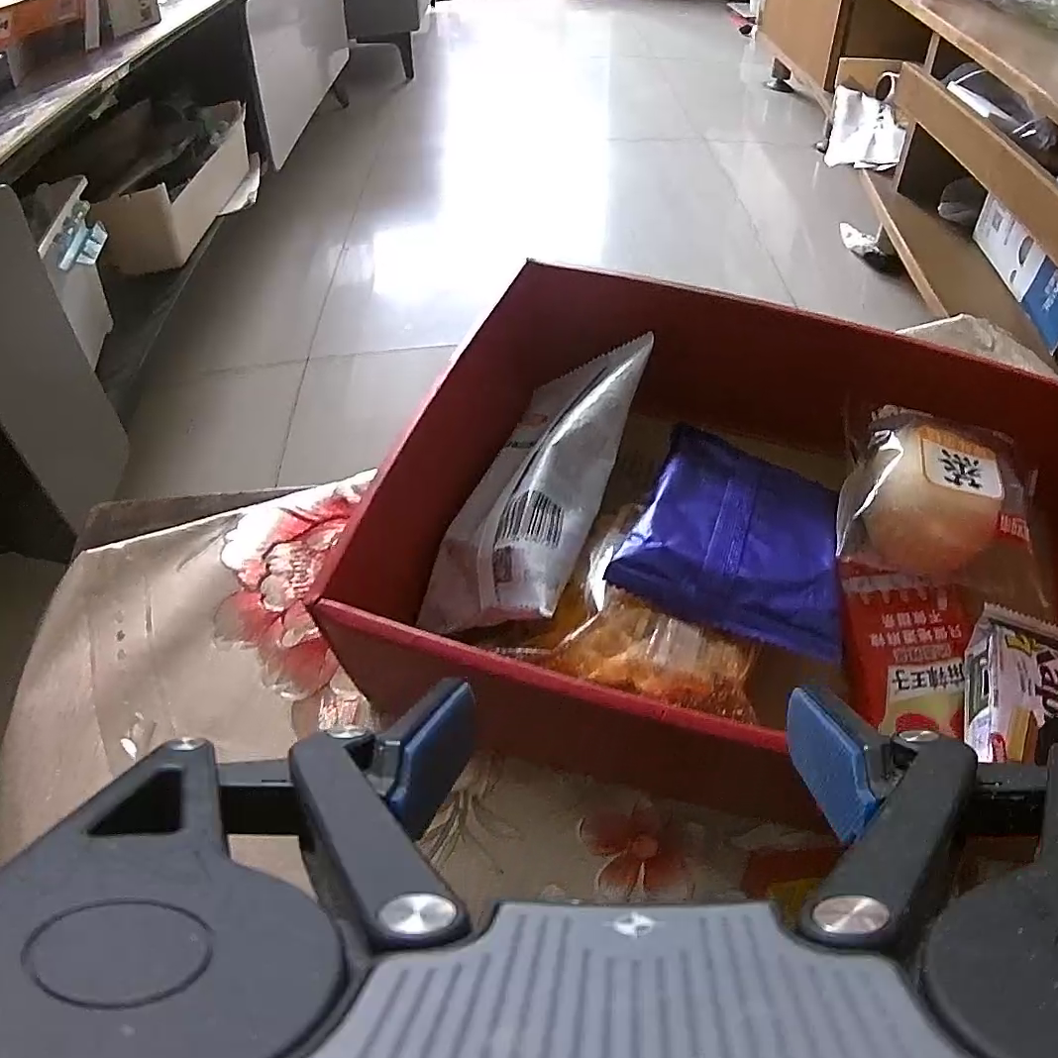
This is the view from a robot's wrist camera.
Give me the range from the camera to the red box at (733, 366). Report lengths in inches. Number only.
12.2
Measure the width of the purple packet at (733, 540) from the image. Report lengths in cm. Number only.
7.1
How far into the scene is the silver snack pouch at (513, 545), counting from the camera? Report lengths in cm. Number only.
23.5
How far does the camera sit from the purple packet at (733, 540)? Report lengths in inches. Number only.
9.7
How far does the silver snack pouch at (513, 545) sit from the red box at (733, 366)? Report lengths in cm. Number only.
13.2
